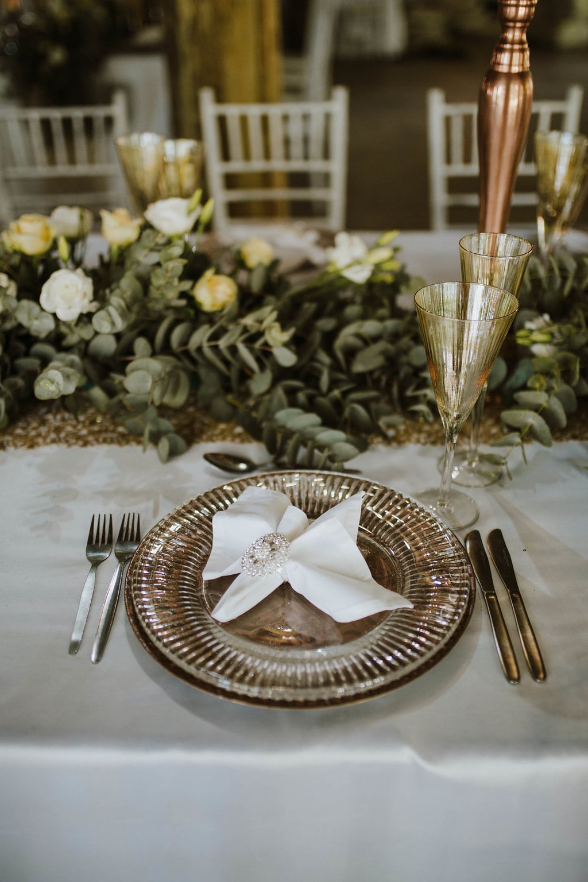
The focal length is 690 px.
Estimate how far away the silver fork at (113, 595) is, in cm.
65.0
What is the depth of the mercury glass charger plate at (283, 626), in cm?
56.7
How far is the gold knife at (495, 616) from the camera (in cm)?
61.3
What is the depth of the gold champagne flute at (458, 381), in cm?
64.6
